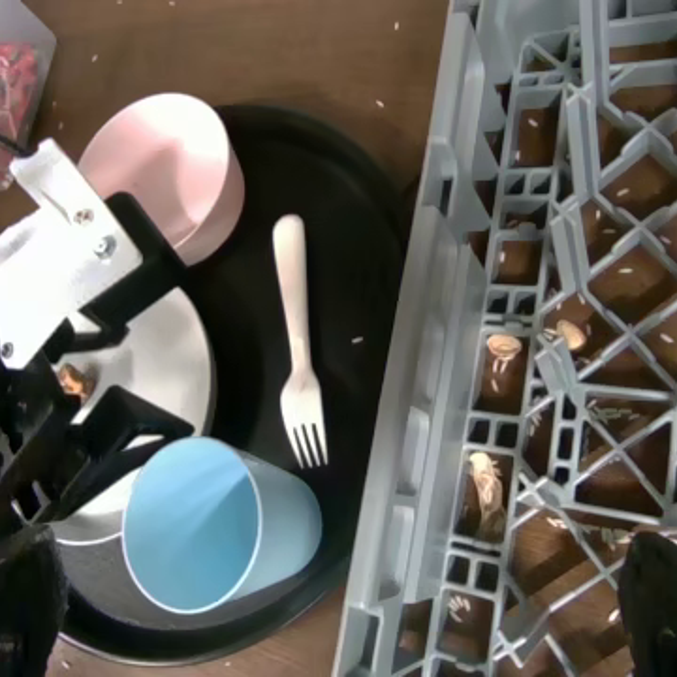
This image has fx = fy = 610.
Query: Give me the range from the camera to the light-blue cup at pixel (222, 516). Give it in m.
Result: 0.341 m.
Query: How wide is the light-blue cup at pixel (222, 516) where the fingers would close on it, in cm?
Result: 9.1 cm.
